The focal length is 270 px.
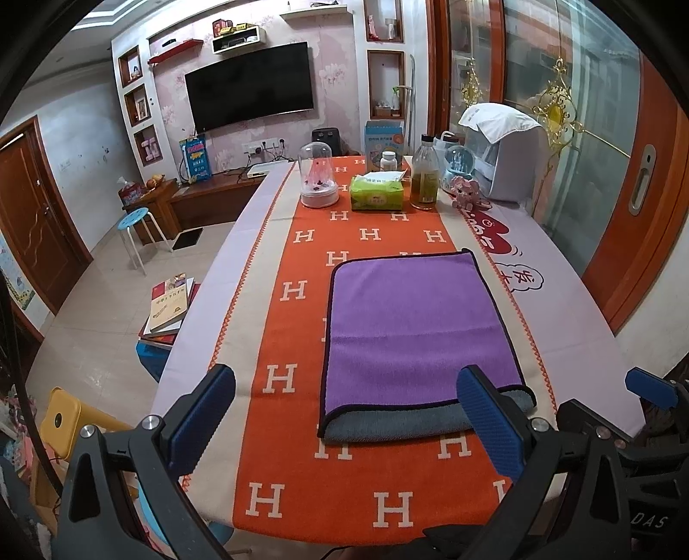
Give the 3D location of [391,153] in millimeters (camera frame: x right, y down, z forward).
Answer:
(147, -425, 723)

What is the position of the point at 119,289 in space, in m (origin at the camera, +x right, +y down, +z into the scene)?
(-1.937, -0.025, 1.696)

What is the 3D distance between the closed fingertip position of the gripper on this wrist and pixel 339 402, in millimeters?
220

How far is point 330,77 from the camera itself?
1.638m

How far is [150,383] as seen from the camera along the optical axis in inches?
44.61

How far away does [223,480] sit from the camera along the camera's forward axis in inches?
9.72

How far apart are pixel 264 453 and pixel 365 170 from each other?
896mm

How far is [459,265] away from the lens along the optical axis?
0.490 meters

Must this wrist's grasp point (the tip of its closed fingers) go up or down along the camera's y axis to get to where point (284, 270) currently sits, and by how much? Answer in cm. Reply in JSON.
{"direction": "up", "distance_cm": 7.7}

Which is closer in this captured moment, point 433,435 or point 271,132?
point 433,435

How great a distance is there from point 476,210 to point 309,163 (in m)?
0.477

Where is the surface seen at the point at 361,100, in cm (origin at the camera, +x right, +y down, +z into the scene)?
(14.8, -153.5, 171.8)

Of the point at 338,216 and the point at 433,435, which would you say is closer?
the point at 433,435

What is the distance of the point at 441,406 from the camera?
0.303 m

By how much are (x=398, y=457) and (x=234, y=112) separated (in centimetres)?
250.6

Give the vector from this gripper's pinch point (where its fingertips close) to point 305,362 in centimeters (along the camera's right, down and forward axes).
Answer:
(-5.4, 6.7, 24.4)

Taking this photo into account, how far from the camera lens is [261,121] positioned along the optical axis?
1.895 meters

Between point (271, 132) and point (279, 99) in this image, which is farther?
point (271, 132)

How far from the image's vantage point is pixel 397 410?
0.994ft

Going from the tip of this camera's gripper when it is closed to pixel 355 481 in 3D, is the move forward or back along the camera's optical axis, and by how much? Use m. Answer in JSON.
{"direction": "forward", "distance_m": 0.121}

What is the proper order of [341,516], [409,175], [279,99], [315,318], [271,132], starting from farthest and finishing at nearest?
[271,132], [279,99], [409,175], [315,318], [341,516]

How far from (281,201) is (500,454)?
0.791 meters

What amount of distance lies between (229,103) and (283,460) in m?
2.481

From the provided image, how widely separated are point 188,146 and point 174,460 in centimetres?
274.2

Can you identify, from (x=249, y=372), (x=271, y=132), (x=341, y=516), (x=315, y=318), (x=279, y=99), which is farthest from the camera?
(x=271, y=132)

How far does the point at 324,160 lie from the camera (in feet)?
2.065

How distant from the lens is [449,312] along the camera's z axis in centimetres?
41.3
